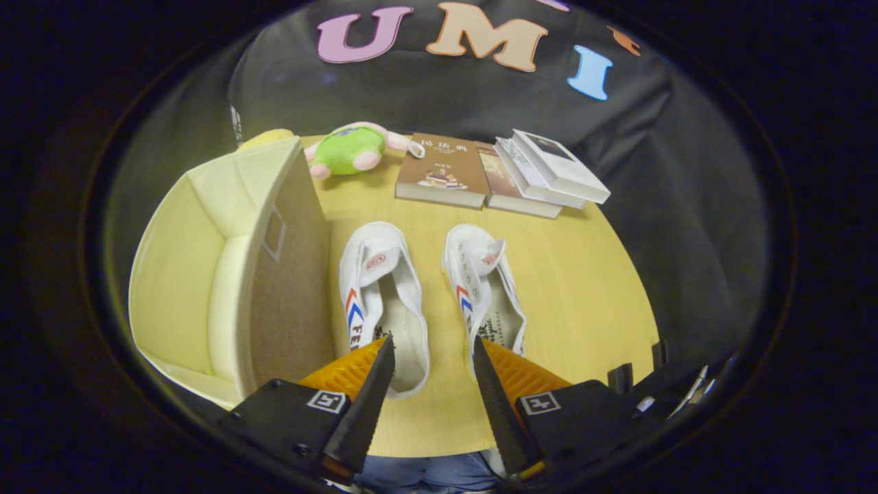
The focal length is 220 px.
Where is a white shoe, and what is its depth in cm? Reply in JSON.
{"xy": [477, 269], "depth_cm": 24.5}
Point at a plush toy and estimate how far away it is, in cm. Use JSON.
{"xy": [346, 155], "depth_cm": 33.7}
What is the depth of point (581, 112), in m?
0.558
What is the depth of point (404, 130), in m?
0.692
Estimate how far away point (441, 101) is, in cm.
59.2
